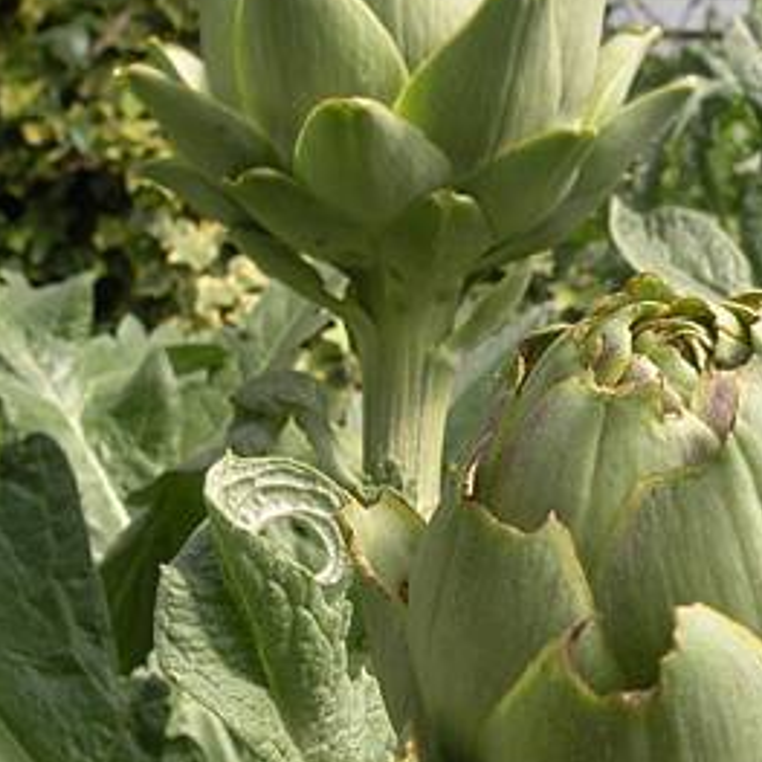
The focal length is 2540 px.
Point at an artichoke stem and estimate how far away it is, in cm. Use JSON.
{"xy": [407, 383], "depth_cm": 51.2}
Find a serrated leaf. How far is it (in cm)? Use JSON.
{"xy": [273, 630], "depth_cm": 43.4}
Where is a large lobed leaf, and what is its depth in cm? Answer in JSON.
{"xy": [85, 378], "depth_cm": 70.3}
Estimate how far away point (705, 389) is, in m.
0.359
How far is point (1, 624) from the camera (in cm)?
49.9
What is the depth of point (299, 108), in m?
0.471
